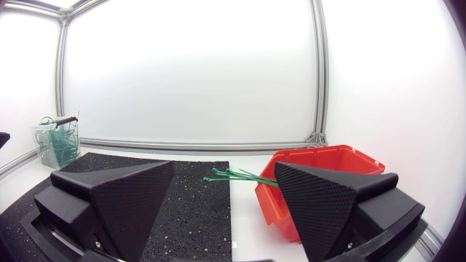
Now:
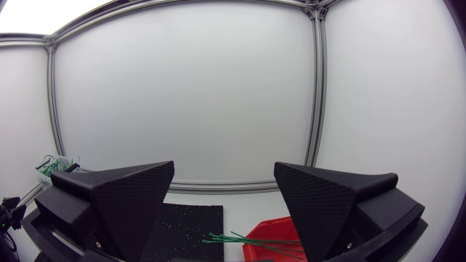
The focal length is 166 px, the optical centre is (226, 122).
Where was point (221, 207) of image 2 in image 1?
[227, 162]
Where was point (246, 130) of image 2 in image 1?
[253, 84]
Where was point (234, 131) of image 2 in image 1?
[240, 84]
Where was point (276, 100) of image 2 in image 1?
[281, 56]
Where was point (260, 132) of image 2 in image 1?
[267, 86]
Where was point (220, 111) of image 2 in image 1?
[226, 64]
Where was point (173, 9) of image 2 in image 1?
out of view
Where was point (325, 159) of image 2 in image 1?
[335, 113]
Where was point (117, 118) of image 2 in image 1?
[123, 77]
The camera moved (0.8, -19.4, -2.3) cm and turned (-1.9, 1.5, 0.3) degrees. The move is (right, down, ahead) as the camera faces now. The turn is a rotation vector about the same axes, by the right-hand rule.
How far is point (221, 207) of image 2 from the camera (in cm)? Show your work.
In image 1: (227, 162)
Lens distortion: too large to triangulate
Depth ≈ 54.2 cm
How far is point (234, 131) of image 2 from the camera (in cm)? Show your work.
In image 1: (240, 84)
Lens distortion: small
Without the rotation = (240, 84) rotated by (1.9, -1.5, -0.3) degrees = (236, 78)
Disparity in y = 78 - 131 = -53 px
Pixels from centre = 78 - 122 = -44 px
Depth = (focal length * move down - pixels from centre * move ahead) / disparity = (166 * (-19.4) - (-44) * (-2.3)) / (-53) = (-3220.4 - 101.2) / (-53) = -3321.6 / (-53) = 62.7 cm
